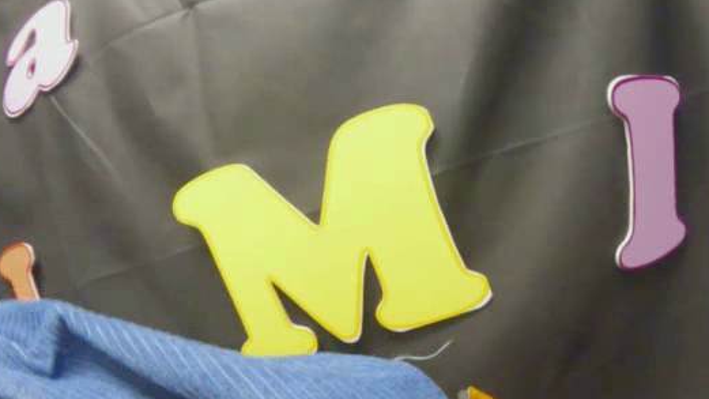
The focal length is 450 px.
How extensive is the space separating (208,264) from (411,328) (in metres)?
0.27

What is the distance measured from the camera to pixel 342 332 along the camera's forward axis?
0.51m

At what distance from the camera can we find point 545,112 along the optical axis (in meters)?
0.50

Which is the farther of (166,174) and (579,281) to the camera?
(166,174)

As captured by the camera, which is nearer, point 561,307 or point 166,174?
point 561,307

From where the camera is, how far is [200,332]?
0.55m

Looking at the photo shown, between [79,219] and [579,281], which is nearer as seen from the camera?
[579,281]

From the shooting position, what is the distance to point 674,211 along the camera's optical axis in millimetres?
472

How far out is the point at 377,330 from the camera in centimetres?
50.6

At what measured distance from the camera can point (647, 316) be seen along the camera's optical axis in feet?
1.60

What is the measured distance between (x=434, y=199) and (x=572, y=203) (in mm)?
171

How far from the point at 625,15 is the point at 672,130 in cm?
21.1

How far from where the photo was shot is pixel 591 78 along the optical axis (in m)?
0.50

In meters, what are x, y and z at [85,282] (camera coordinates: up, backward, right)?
(-0.130, -0.560, -0.417)

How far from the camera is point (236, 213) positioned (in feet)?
1.73

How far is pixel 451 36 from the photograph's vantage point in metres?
0.53

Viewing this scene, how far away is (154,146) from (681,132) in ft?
2.42

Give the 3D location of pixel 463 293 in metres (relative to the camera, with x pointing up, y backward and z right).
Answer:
(-0.126, -0.490, 0.126)

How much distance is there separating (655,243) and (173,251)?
643mm

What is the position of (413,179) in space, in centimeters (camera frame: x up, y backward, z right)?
(2.7, -50.0, 6.7)

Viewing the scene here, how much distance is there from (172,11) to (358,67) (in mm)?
326
